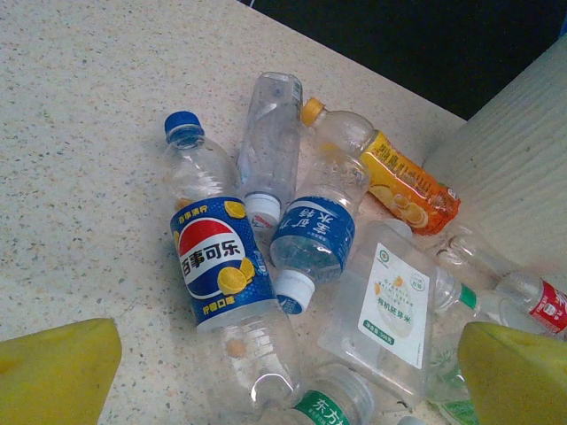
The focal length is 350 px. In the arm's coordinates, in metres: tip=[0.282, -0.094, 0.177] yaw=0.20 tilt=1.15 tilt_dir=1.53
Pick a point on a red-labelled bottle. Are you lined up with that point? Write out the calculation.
Red-labelled bottle: pixel (542, 304)
Going straight down, the gripper lands at: (160, 401)
Offset right in the picture ≈ 0.367 m
Offset up in the picture ≈ 0.111 m
Picture right, in the arm's axes = (cos(yaw), sin(yaw)) = (cos(0.20), sin(0.20)) = (0.980, 0.199)
Picture up, in the arm's axes = (-sin(yaw), cos(yaw)) = (-0.199, 0.980)
Move = offset right · picture right + offset up · picture up = 0.367 · (0.980, 0.199) + 0.111 · (-0.199, 0.980) = (0.338, 0.182) m
New position = tip + move = (0.282, -0.094) + (0.338, 0.182) = (0.620, 0.088) m
Length of the move = √(0.338² + 0.182²) = 0.384 m
Lined up (within 0.02 m)? 0.384 ≥ 0.02, so no
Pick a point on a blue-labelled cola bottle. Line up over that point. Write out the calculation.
Blue-labelled cola bottle: pixel (217, 258)
Going straight down, the gripper lands at: (160, 401)
Offset right in the picture ≈ 0.007 m
Offset up in the picture ≈ 0.076 m
Picture right, in the arm's axes = (cos(yaw), sin(yaw)) = (cos(0.20), sin(0.20)) = (0.980, 0.199)
Picture up, in the arm's axes = (-sin(yaw), cos(yaw)) = (-0.199, 0.980)
Move = offset right · picture right + offset up · picture up = 0.007 · (0.980, 0.199) + 0.076 · (-0.199, 0.980) = (-0.008, 0.076) m
New position = tip + move = (0.282, -0.094) + (-0.008, 0.076) = (0.274, -0.018) m
Length of the move = √((-0.008)² + 0.076²) = 0.076 m
Lined up already (within 0.02 m)? 0.076 ≥ 0.02, so no
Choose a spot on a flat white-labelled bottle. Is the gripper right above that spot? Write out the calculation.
Flat white-labelled bottle: pixel (387, 305)
Going straight down, the gripper lands at: (160, 401)
Offset right in the picture ≈ 0.148 m
Offset up in the picture ≈ 0.072 m
Picture right, in the arm's axes = (cos(yaw), sin(yaw)) = (cos(0.20), sin(0.20)) = (0.980, 0.199)
Picture up, in the arm's axes = (-sin(yaw), cos(yaw)) = (-0.199, 0.980)
Move = offset right · picture right + offset up · picture up = 0.148 · (0.980, 0.199) + 0.072 · (-0.199, 0.980) = (0.131, 0.100) m
New position = tip + move = (0.282, -0.094) + (0.131, 0.100) = (0.413, 0.006) m
Length of the move = √(0.131² + 0.100²) = 0.165 m
Lined up (within 0.02 m)? 0.165 ≥ 0.02, so no
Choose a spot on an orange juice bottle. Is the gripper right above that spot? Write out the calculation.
Orange juice bottle: pixel (405, 180)
Going straight down, the gripper lands at: (160, 401)
Offset right in the picture ≈ 0.198 m
Offset up in the picture ≈ 0.219 m
Picture right, in the arm's axes = (cos(yaw), sin(yaw)) = (cos(0.20), sin(0.20)) = (0.980, 0.199)
Picture up, in the arm's axes = (-sin(yaw), cos(yaw)) = (-0.199, 0.980)
Move = offset right · picture right + offset up · picture up = 0.198 · (0.980, 0.199) + 0.219 · (-0.199, 0.980) = (0.150, 0.254) m
New position = tip + move = (0.282, -0.094) + (0.150, 0.254) = (0.432, 0.160) m
Length of the move = √(0.150² + 0.254²) = 0.295 m
Lined up (within 0.02 m)? 0.295 ≥ 0.02, so no
